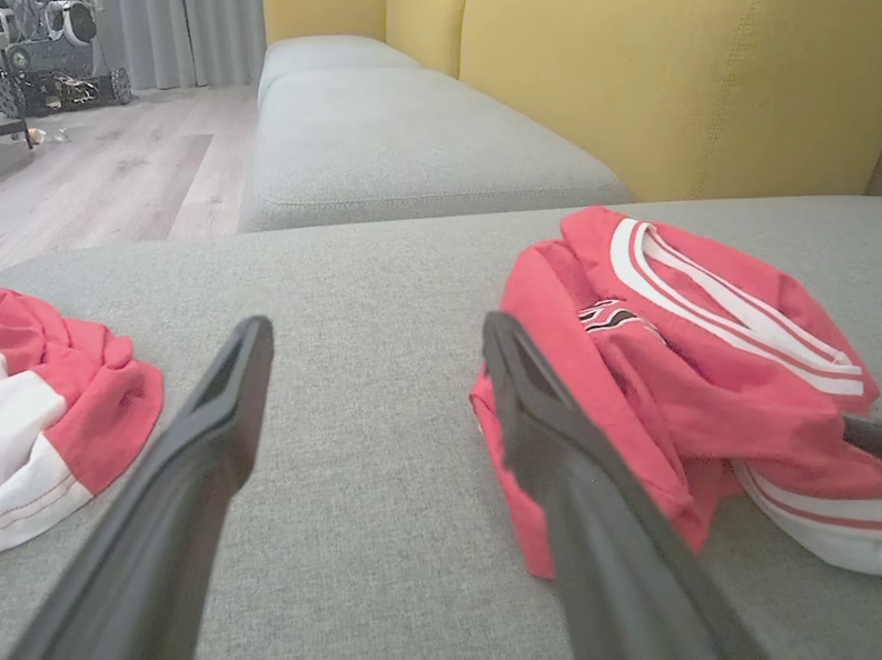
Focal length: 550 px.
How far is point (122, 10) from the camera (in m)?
3.299
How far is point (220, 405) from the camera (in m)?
0.083
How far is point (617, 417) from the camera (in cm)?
21.0
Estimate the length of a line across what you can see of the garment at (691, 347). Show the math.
Actual span ≈ 24.2 cm
Endpoints: (584, 210), (870, 573)
Span in pixels = √((870 - 584)² + (573 - 210)²) = 462 px
